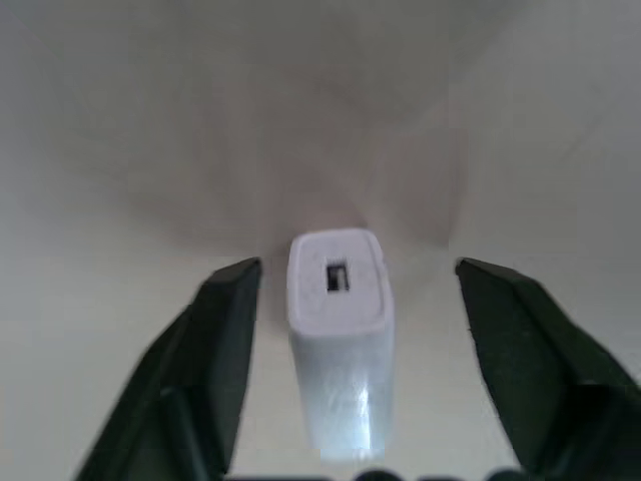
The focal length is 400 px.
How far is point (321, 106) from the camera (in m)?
0.089
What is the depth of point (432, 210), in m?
0.105
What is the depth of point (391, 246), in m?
0.111
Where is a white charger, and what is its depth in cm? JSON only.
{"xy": [337, 302], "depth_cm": 8.6}
